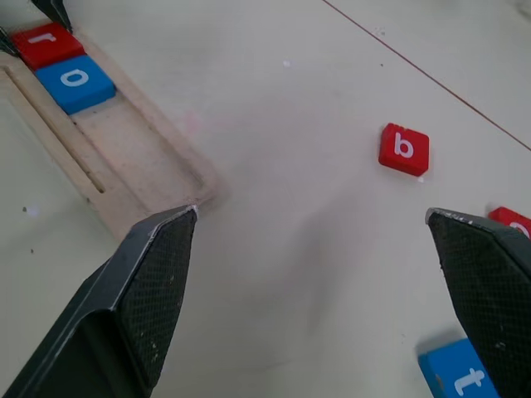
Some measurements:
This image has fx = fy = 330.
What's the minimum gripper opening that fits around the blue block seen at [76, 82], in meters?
approx. 0.031 m

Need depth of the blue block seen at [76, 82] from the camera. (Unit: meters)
approx. 0.182 m

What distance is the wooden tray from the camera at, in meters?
approx. 0.172 m

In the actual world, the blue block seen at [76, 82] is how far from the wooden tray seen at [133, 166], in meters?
approx. 0.062 m

